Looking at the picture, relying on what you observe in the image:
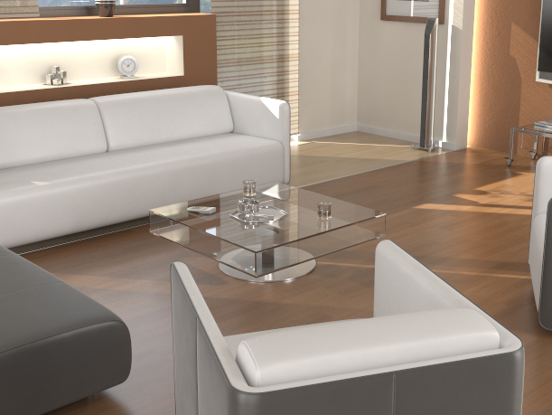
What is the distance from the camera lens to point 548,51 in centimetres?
640

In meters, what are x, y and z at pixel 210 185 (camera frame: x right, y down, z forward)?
(-0.43, -0.14, 5.28)

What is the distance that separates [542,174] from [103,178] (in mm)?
2483

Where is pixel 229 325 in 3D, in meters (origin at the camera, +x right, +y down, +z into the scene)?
(-0.21, 0.53, 3.66)

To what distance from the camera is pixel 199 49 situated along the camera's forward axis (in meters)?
6.44

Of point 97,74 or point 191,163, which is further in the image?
point 97,74

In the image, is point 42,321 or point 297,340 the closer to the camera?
point 297,340

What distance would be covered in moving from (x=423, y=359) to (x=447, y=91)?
17.9 feet

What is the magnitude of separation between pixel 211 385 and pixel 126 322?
180 cm

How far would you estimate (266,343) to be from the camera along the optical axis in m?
1.90

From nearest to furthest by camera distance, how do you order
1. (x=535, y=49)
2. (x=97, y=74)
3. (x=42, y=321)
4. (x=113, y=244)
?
(x=42, y=321) → (x=113, y=244) → (x=97, y=74) → (x=535, y=49)

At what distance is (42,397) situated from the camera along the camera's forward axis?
283 centimetres

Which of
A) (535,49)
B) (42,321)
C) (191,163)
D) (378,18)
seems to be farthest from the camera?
(378,18)

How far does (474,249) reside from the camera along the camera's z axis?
4.60 metres

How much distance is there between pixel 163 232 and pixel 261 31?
3.09 m

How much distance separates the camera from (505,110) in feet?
22.8

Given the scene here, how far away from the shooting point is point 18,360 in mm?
2740

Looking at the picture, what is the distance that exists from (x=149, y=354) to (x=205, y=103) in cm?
285

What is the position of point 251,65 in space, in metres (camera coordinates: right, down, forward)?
(-0.21, -1.23, 6.93)

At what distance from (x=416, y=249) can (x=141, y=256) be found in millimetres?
1564

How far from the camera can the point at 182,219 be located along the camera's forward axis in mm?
4183

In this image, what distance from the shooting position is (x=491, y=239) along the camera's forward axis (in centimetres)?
476

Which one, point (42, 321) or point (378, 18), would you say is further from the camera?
point (378, 18)
